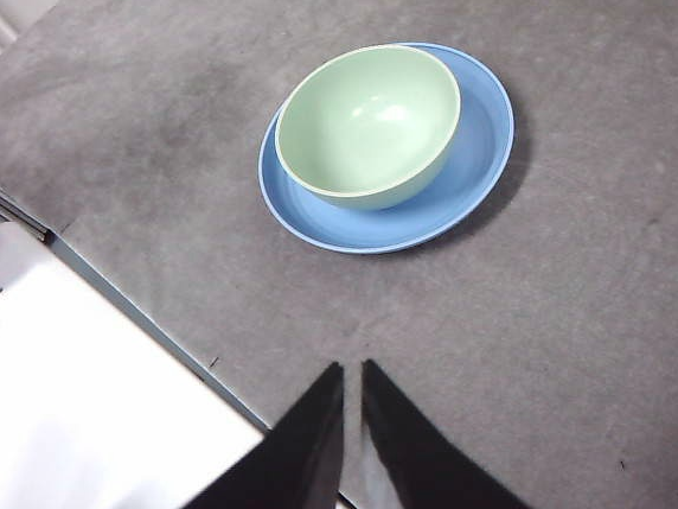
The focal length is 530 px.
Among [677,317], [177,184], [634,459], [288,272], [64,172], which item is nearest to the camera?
[634,459]

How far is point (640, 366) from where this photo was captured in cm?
30.5

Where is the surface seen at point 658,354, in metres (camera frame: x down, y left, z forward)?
(0.057, -0.183, 0.305)

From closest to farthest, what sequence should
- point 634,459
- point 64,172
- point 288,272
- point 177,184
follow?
point 634,459, point 288,272, point 177,184, point 64,172

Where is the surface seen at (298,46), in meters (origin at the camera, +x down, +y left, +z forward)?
(-0.202, 0.040, 0.520)

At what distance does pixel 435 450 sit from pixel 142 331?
0.38 metres

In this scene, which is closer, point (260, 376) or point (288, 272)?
point (260, 376)

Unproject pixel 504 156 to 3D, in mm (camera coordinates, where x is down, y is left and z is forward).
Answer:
(-68, -114, 366)

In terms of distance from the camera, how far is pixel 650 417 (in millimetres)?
293

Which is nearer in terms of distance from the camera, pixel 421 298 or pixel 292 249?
pixel 421 298

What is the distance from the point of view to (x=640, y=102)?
382 millimetres

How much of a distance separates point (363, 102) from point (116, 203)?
241 millimetres

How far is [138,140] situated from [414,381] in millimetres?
358

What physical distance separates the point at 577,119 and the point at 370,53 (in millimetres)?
161

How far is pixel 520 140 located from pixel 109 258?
0.35 meters

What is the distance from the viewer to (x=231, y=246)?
431mm

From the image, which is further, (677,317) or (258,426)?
(258,426)

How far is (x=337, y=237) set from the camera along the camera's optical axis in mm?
395

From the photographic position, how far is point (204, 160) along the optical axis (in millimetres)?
484

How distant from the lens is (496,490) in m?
0.07

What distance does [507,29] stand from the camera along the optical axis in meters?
0.45

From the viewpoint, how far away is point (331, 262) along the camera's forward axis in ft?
1.30

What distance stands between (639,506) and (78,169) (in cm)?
52.5
